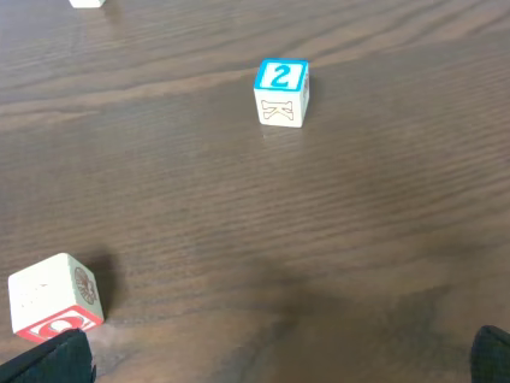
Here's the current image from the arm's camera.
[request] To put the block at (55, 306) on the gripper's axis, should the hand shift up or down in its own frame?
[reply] Down.
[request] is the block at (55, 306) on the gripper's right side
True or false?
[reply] False.
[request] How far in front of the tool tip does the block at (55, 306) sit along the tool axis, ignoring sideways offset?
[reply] Around 7 centimeters.
